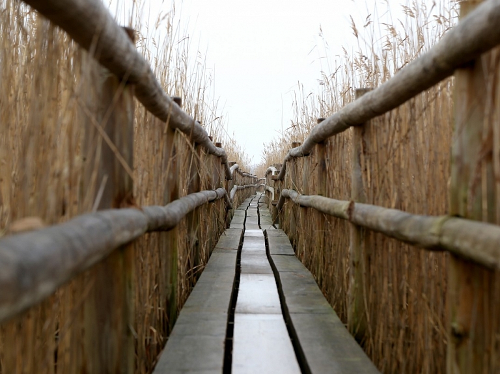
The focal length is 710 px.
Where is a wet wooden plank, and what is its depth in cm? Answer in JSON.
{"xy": [258, 294], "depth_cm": 305.3}
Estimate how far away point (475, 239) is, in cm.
170.3
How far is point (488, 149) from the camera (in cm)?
176.1
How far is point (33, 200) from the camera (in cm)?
174.7
